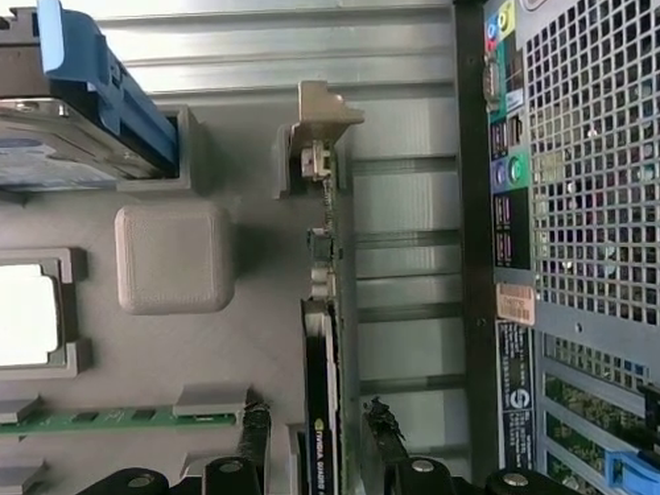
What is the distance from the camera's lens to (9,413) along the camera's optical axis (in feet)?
0.766

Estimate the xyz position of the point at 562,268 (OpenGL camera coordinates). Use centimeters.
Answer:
(9.2, -0.9, -21.2)

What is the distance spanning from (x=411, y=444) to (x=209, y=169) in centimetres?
18.4

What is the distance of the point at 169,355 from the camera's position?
267 millimetres

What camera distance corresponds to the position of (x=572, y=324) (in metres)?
0.205

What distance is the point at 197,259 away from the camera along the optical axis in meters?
0.130

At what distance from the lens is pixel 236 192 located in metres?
0.270

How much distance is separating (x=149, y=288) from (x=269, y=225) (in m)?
0.146

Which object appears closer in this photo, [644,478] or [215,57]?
[644,478]

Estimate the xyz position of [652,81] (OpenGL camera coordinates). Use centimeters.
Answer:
(9.3, 4.8, -15.8)

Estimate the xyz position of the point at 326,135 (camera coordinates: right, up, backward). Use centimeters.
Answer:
(-0.1, 3.8, -18.0)

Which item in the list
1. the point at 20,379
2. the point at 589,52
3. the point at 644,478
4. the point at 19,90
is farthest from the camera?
the point at 20,379

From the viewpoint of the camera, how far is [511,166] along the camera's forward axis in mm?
248

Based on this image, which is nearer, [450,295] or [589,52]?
[589,52]

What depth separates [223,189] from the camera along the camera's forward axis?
270mm

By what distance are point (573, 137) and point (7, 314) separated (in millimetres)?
262

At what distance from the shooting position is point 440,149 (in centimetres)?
28.6

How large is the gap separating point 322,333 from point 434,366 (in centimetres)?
11.0

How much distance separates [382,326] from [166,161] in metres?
0.142

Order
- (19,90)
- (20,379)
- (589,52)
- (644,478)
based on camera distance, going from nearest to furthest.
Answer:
(19,90) < (644,478) < (589,52) < (20,379)

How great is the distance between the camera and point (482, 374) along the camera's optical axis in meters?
0.273

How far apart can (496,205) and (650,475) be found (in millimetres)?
141

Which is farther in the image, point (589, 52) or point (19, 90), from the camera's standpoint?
point (589, 52)
